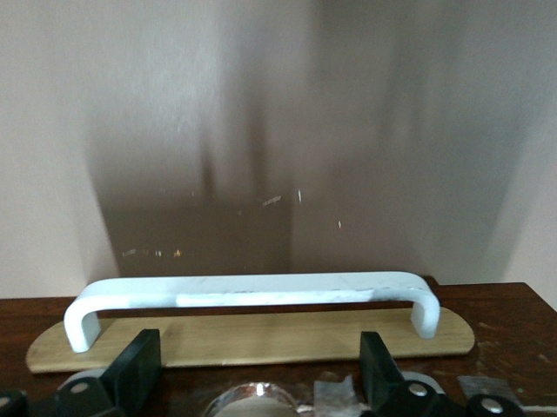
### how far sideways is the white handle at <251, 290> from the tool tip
0.5 cm left

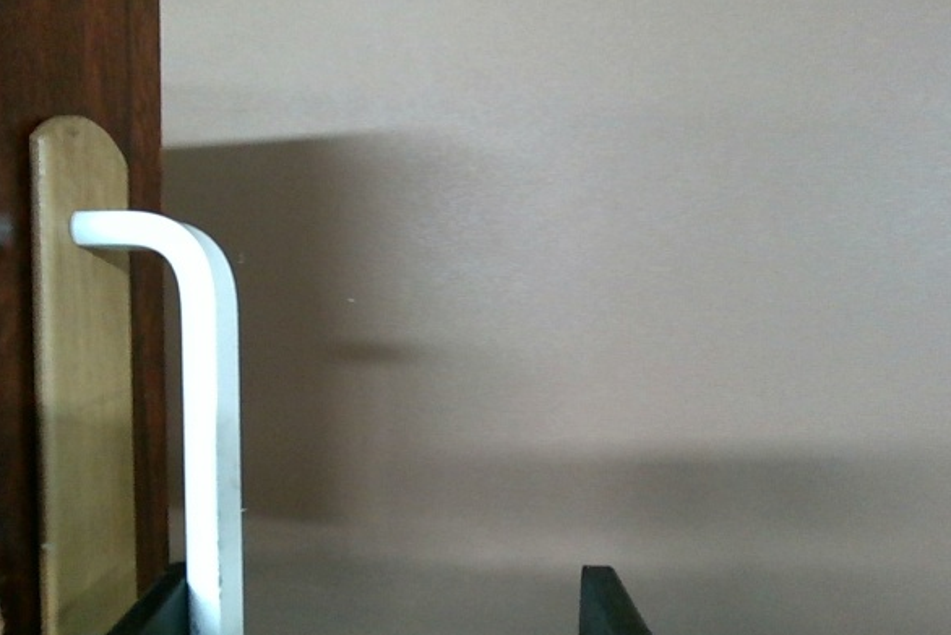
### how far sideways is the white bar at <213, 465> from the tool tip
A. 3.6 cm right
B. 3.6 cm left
B

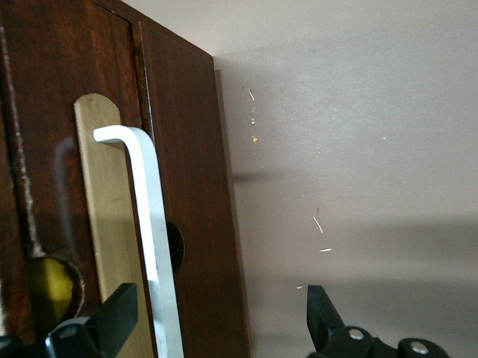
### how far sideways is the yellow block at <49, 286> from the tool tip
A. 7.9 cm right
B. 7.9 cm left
B

